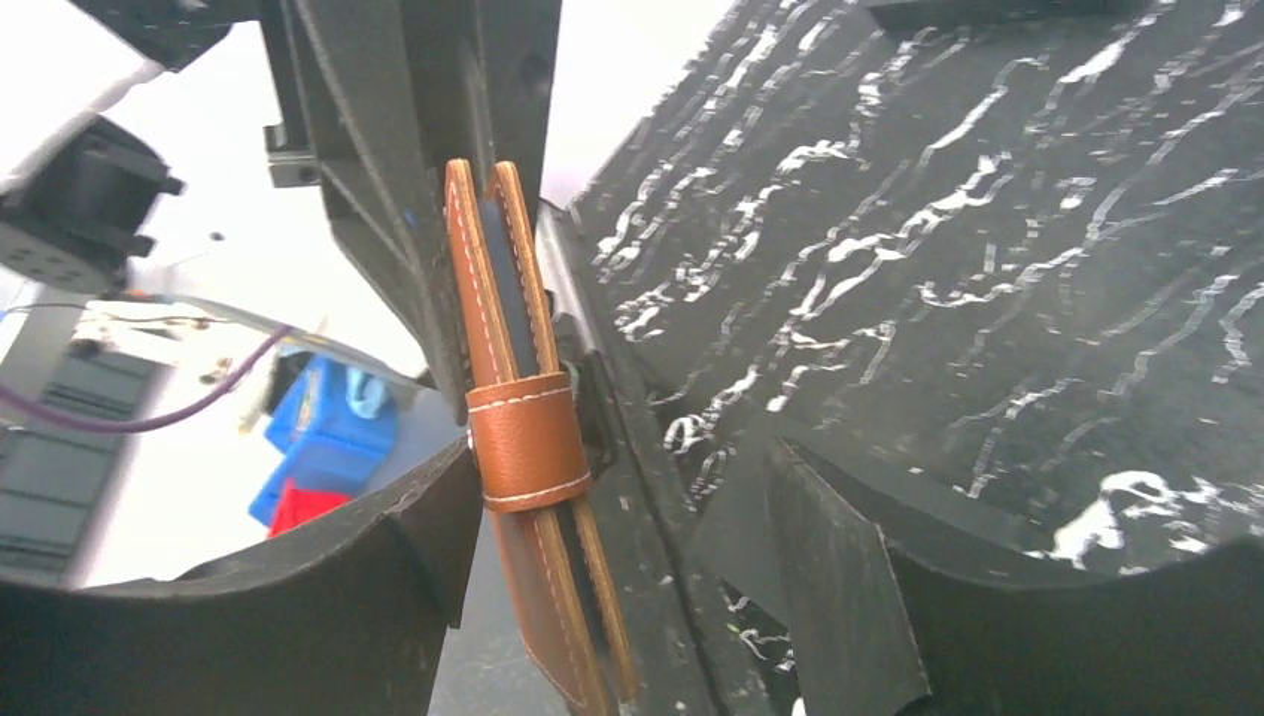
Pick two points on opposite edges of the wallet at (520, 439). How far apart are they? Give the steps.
Real span ≈ 1.9 cm
Edges: (474, 450), (579, 427)
Span in the image = √((579 − 474)² + (450 − 427)²) = 107 px
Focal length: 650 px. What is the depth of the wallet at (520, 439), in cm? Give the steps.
Depth = focal length × real span / span in the image = 650 × 1.9 / 107 = 11.5 cm
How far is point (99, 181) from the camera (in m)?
0.373
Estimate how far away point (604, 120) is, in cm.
74.9
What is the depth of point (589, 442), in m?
0.554
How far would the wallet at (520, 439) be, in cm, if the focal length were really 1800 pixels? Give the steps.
Depth = focal length × real span / span in the image = 1800 × 1.9 / 107 = 32.0 cm
